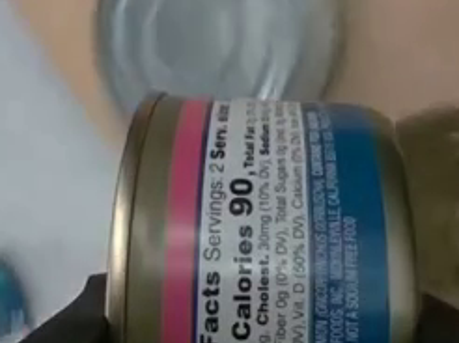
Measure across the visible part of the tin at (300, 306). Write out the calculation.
Actual span ≈ 4.2 cm
Edges: (109, 313), (417, 303)
Span in the image = √((417 - 109)² + (313 - 303)²) = 308 px
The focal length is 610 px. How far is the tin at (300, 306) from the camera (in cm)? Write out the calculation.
Distance from the camera = focal length × actual span / span in the image = 610 × 4.2 / 308 = 8.3 cm
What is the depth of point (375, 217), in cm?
8.4
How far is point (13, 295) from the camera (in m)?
0.407
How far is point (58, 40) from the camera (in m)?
0.291
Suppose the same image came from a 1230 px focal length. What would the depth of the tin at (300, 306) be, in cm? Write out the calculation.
Distance from the camera = focal length × actual span / span in the image = 1230 × 4.2 / 308 = 16.8 cm
